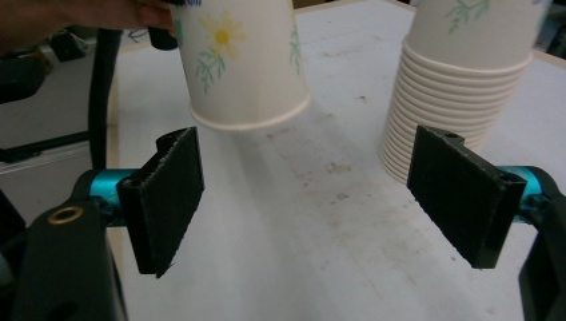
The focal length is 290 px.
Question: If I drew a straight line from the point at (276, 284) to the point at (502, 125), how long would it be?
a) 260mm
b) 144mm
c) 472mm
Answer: a

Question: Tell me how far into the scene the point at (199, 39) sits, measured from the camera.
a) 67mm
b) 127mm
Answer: b

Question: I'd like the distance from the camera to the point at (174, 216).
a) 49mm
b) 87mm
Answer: b

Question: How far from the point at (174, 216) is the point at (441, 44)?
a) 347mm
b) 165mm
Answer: b

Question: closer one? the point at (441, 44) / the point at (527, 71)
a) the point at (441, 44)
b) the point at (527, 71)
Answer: a

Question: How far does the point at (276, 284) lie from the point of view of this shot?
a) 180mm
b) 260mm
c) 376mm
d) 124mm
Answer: a

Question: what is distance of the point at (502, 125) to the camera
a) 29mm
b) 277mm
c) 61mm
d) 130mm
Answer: b

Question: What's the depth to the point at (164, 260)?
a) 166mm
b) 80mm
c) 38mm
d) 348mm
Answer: b

